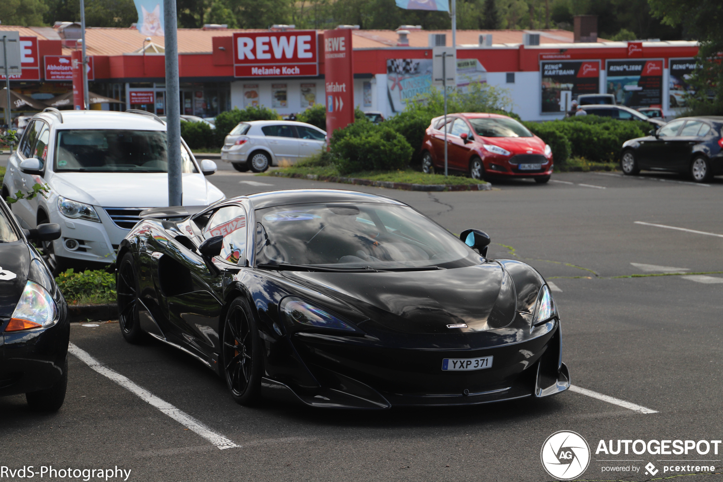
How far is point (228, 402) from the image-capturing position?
5258 mm

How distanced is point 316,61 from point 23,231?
42072 millimetres

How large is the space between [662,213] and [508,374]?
40.5 feet

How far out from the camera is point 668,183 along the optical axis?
72.7ft

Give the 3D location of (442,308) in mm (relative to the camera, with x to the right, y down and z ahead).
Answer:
(461, 387, 4883)

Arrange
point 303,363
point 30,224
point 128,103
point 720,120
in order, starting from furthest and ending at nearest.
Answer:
point 128,103
point 720,120
point 30,224
point 303,363

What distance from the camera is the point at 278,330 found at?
15.8 feet

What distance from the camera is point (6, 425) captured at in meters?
4.80

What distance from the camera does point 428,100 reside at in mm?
27984

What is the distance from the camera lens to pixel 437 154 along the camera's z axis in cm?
2300

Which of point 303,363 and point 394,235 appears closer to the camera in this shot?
point 303,363

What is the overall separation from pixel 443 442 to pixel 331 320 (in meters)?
0.90

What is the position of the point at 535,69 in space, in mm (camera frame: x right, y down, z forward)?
(10255, -10096, 50281)

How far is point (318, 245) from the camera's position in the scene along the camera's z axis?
5.57m

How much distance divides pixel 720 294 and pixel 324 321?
621 centimetres

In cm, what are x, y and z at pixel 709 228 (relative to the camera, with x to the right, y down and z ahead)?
(584, -22, 1435)

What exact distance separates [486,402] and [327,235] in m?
1.58

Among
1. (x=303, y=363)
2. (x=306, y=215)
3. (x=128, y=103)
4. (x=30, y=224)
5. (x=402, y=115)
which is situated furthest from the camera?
(x=128, y=103)

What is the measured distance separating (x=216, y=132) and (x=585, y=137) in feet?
55.0

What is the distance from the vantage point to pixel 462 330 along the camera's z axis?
4766 millimetres

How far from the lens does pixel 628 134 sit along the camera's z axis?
2684cm

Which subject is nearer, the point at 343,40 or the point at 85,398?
the point at 85,398

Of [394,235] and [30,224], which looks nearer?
[394,235]
